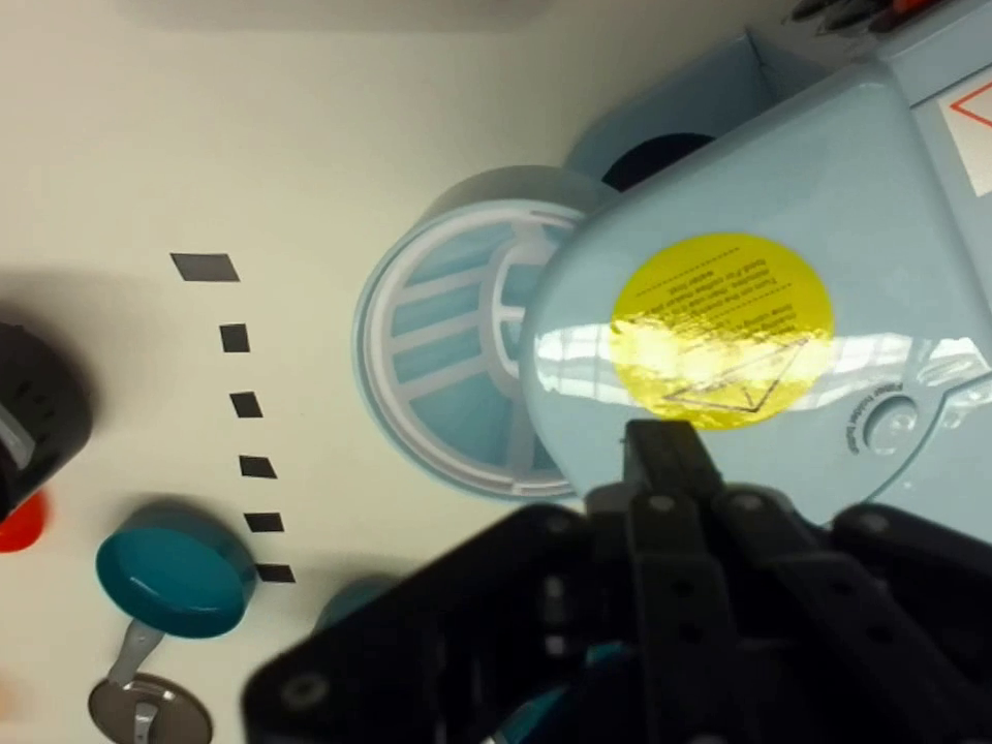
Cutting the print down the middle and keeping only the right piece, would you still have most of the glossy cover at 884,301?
Yes.

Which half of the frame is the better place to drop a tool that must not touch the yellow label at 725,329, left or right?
Left.

